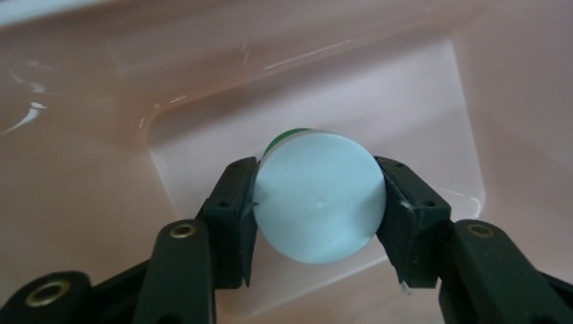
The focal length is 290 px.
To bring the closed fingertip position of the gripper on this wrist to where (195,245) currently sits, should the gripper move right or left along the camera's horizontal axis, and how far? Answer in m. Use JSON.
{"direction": "left", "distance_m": 0.029}

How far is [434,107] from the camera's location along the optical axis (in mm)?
196

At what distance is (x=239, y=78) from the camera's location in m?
0.171

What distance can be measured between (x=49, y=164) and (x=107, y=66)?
0.207 ft

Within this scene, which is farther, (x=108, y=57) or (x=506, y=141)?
(x=506, y=141)

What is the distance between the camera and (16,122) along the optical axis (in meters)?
0.155

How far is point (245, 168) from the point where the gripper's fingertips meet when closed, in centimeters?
2.9

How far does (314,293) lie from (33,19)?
226 mm

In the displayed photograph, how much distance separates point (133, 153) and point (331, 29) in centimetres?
13.8

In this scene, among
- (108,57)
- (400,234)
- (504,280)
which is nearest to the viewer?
(504,280)

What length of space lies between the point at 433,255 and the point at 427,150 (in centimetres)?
14.2

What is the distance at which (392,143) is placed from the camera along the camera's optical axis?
195 millimetres

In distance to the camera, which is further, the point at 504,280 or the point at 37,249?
the point at 37,249

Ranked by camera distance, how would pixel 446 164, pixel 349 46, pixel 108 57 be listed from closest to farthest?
pixel 108 57 < pixel 349 46 < pixel 446 164

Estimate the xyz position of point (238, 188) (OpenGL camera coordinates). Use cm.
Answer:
(-1.4, -0.7, -8.3)

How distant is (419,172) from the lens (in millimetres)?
201

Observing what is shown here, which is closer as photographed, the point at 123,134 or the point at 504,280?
the point at 504,280

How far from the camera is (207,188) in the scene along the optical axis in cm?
17.8

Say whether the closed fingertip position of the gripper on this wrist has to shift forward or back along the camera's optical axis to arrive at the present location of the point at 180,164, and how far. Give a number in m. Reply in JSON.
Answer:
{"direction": "forward", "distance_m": 0.060}

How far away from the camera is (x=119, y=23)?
0.512 feet

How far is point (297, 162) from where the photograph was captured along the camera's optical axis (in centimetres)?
8.7

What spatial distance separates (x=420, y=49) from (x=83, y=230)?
0.770ft

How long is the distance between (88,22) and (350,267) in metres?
0.216

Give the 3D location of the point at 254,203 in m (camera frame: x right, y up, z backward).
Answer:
(-0.010, -0.012, -0.088)

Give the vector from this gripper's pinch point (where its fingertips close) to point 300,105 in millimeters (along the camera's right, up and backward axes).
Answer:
(-1, 42, -67)

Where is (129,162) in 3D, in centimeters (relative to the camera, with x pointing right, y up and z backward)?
(-9.1, 0.0, -16.8)

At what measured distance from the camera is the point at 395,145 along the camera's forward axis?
19.5 centimetres
